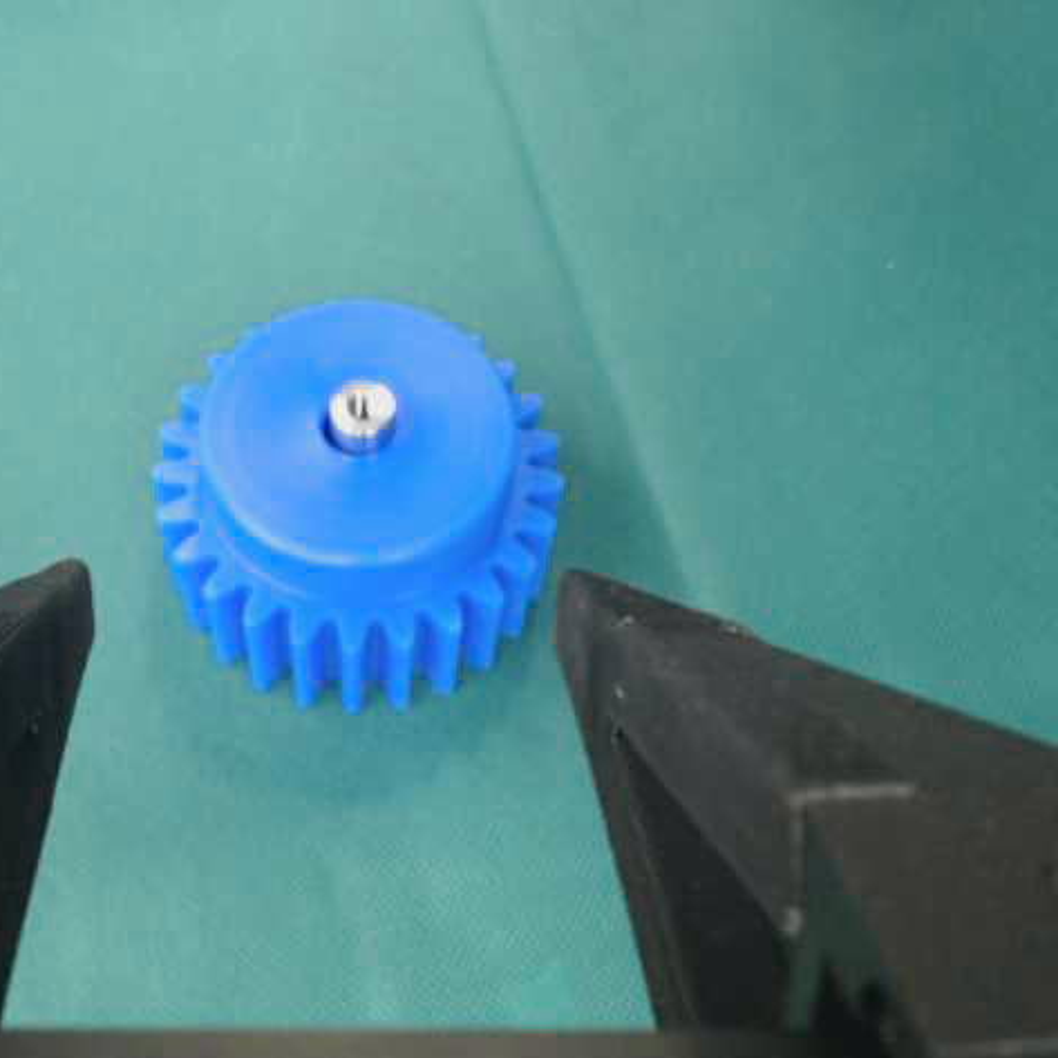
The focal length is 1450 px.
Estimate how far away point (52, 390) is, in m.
0.325
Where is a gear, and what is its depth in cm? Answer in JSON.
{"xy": [356, 499], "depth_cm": 25.9}
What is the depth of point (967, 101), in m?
0.367
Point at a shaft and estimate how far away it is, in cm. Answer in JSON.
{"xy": [361, 412], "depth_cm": 26.7}
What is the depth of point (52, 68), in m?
0.375
